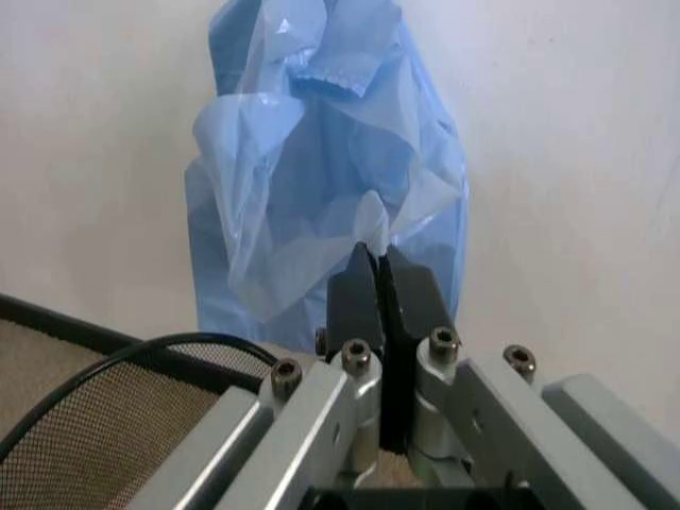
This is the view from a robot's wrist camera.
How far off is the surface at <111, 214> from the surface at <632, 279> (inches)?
31.0 in

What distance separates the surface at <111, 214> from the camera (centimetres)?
60.6 cm

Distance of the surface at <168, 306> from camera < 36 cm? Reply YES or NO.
NO

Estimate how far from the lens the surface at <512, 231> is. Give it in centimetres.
43.2 cm

